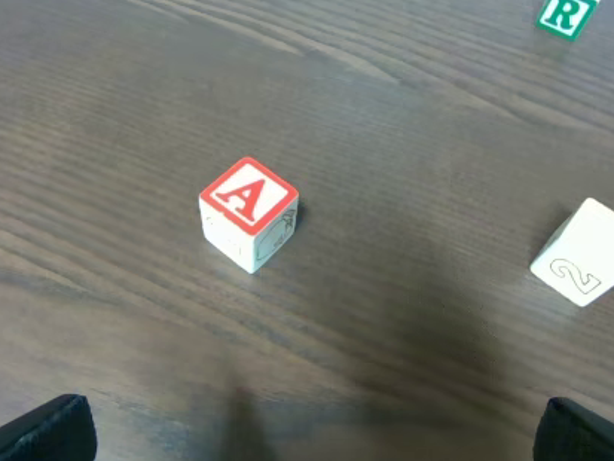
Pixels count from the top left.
Question: What lateral correction lines the TCP up with the block at pixel 593,249? A rough figure will do. Write numbers in words.
Answer: right by one hundred nineteen millimetres

Question: Is the gripper going to be short of the block at pixel 593,249 even after moving 50 millimetres in the direction it points?
Answer: yes

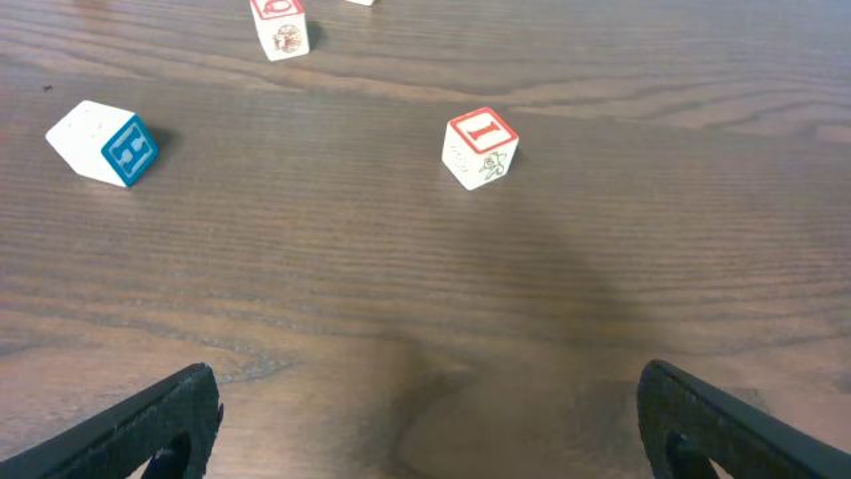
Question: What lateral correction lines the TCP up with the block at pixel 101,140? A rough figure will do. Write numbers in words.
Answer: left by one hundred sixty millimetres

Question: Is the gripper going to be short of the block at pixel 101,140 even after moving 80 millimetres in the direction it points?
Answer: yes

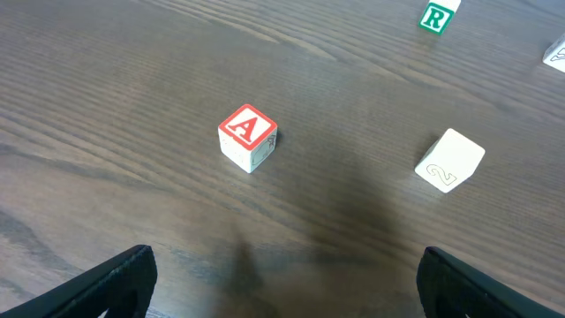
Question: What lateral correction lines the TCP up with the block at pixel 448,164? A rough figure will do. Write numbers in words.
Answer: right by one hundred sixteen millimetres

Question: Is the gripper going to be short of the block at pixel 448,164 even after moving 200 millimetres in the direction it points?
Answer: no

